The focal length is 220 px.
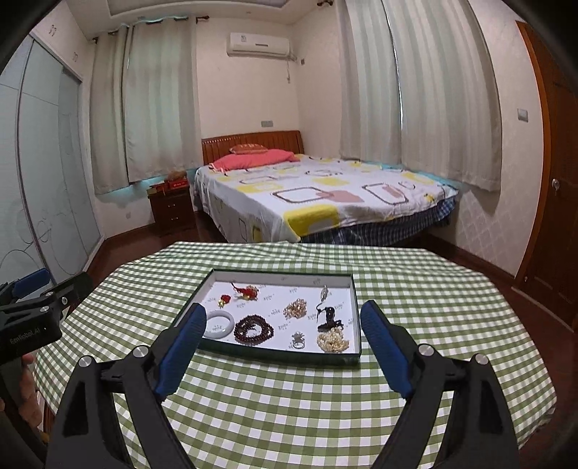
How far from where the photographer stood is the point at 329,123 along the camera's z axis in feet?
7.60

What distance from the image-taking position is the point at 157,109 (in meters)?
1.83

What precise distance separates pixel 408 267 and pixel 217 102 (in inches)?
107.94

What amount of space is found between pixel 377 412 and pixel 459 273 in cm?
47.4

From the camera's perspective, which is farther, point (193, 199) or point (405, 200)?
point (193, 199)

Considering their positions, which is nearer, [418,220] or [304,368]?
[304,368]

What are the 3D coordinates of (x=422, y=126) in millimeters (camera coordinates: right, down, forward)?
(1094, -946, 1272)

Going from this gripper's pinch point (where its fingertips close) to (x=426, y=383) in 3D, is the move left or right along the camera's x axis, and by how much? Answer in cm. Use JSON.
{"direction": "right", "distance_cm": 4.9}

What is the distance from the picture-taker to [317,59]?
200.4cm

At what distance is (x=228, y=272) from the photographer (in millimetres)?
521

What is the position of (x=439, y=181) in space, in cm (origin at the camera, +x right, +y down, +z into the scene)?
(120.7, -50.6, 133.1)

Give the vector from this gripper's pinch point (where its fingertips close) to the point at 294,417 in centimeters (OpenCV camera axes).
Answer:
(1.6, 19.3, 10.5)

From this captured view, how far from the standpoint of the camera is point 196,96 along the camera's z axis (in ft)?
6.42

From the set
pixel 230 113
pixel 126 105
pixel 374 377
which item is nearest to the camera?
pixel 374 377

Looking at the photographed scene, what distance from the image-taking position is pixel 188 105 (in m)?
1.98

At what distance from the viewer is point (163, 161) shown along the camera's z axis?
6.975ft

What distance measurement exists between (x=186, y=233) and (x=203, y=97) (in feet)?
5.49

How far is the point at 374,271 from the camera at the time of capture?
513 mm

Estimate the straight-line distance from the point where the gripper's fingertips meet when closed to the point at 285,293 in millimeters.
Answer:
356

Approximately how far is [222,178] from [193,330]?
69.57 inches

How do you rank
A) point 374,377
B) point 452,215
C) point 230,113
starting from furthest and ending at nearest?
point 230,113 > point 452,215 > point 374,377

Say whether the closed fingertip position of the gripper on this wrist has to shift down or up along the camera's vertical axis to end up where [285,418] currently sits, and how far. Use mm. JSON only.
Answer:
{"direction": "down", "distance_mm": 195}

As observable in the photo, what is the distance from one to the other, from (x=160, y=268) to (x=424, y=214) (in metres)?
1.35

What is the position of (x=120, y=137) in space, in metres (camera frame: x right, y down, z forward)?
(-1.754, -1.197, 1.709)

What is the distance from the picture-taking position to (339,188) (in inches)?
42.17

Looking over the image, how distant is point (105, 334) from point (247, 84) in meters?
3.01

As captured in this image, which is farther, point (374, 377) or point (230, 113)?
point (230, 113)
